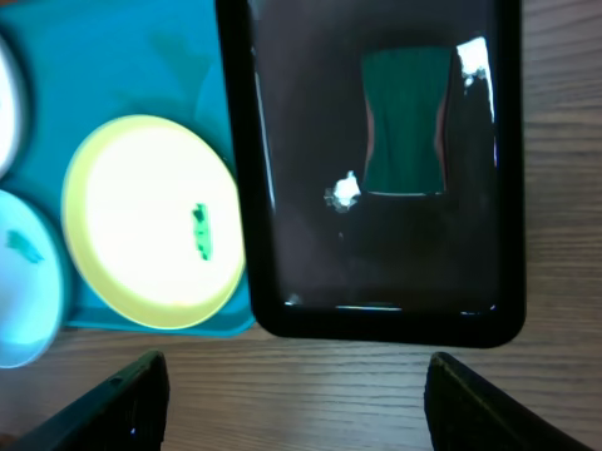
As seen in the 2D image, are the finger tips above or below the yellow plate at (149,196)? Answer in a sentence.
In the 2D image, the finger tips are below the yellow plate at (149,196).

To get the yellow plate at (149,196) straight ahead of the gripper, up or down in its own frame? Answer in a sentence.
To aim directly at the yellow plate at (149,196), the end effector must shift, in its own frame, down.

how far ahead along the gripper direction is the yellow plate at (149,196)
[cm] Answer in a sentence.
The yellow plate at (149,196) lies ahead of the gripper tips, along the gripper axis, by 27 cm.

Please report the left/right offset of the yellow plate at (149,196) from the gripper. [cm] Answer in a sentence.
The left/right gap between the gripper fingers and the yellow plate at (149,196) measures 13 cm to the left.

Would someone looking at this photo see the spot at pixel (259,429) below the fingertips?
Yes.

